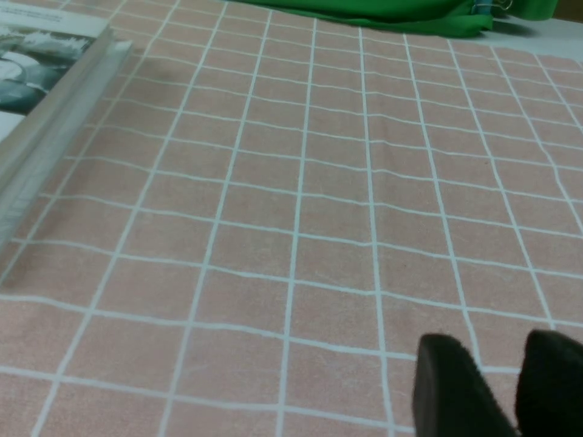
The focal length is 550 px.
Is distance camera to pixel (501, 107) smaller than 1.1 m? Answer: Yes.
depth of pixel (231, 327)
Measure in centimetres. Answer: Around 27.4 cm.
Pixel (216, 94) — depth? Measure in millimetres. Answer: Around 465 mm.
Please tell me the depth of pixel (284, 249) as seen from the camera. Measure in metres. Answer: Around 0.326 m.
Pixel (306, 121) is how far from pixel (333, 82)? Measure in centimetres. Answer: Around 8.3 cm.
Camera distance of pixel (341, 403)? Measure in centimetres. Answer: Around 24.6 cm.
